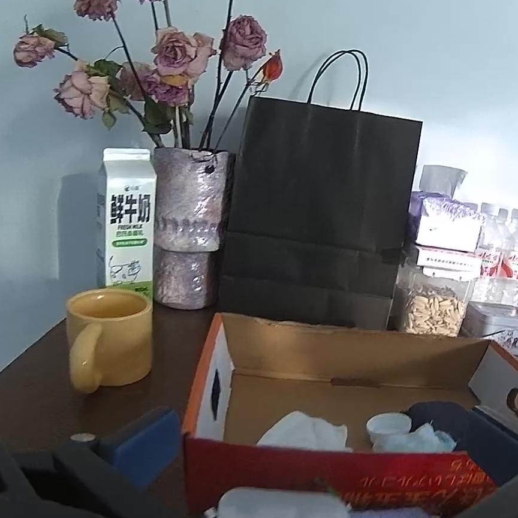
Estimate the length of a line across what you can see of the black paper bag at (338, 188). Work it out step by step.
Real size ≈ 24.9 cm
Edge pixels: (235, 172), (409, 199)
Size in pixels = sqrt((409 - 235)^2 + (199 - 172)^2) = 176 px
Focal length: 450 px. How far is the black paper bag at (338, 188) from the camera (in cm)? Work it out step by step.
Depth = focal length * real size / size in pixels = 450 * 24.9 / 176 = 63.7 cm
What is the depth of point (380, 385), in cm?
51.5
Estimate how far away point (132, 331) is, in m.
0.418
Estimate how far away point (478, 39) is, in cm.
64.9
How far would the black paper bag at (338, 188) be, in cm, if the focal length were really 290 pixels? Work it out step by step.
Depth = focal length * real size / size in pixels = 290 * 24.9 / 176 = 41.0 cm
